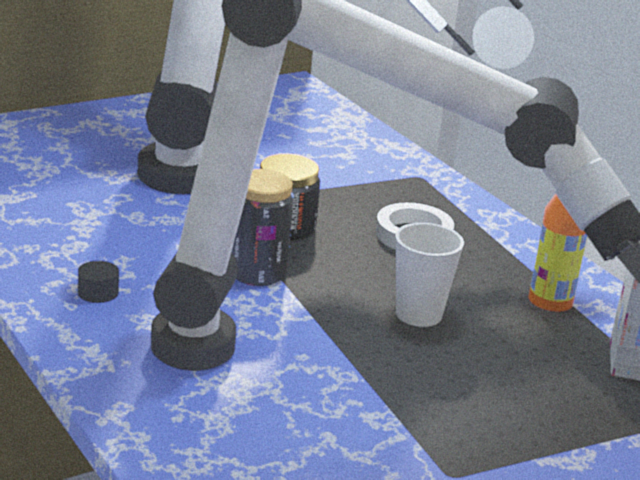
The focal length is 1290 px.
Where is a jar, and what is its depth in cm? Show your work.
Pixel: (264, 229)
Edge pixels: (257, 285), (267, 169)
Span in the image = √((267 − 257)² + (285 − 169)²) = 116 px
Actual span ≈ 14.9 cm
Depth = focal length × actual span / span in the image = 1290 × 14.9 / 116 = 165.7 cm
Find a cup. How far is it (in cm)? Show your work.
Pixel: (425, 271)
Edge pixels: (430, 223), (430, 325)
Span in the image = 325 − 223 = 102 px
Actual span ≈ 12.7 cm
Depth = focal length × actual span / span in the image = 1290 × 12.7 / 102 = 160.6 cm
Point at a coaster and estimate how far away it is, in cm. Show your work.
Pixel: (503, 37)
Edge pixels: (472, 38), (533, 38)
Span in the image = 533 − 472 = 61 px
Actual span ≈ 8.6 cm
Depth = focal length × actual span / span in the image = 1290 × 8.6 / 61 = 181.9 cm
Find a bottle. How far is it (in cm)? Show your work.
Pixel: (557, 259)
Edge pixels: (537, 249), (582, 258)
Span in the image = √((582 − 537)² + (258 − 249)²) = 46 px
Actual span ≈ 5.7 cm
Depth = focal length × actual span / span in the image = 1290 × 5.7 / 46 = 159.8 cm
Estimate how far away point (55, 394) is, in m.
1.413
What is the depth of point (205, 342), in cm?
146.4
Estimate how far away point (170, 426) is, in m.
1.378
